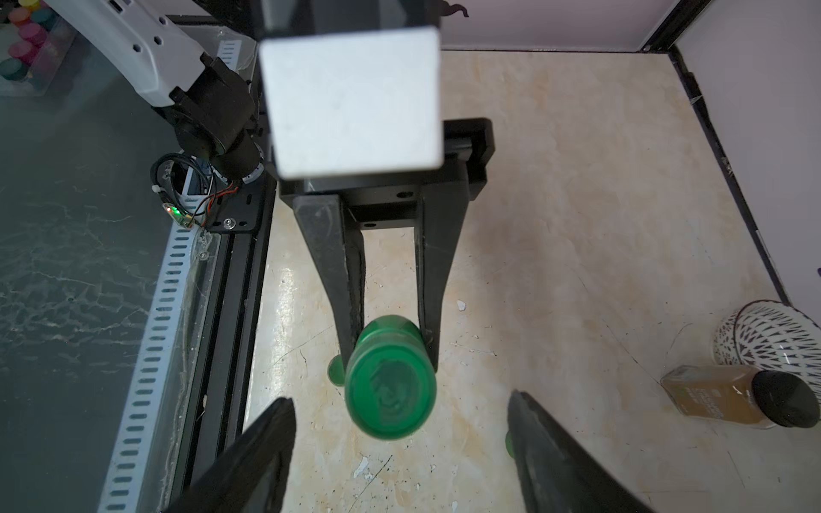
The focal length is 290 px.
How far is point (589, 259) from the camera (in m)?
0.404
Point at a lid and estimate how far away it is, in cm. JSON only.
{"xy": [389, 378], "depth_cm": 10.2}
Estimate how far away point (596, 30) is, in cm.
58.2
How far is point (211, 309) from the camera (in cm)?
36.3
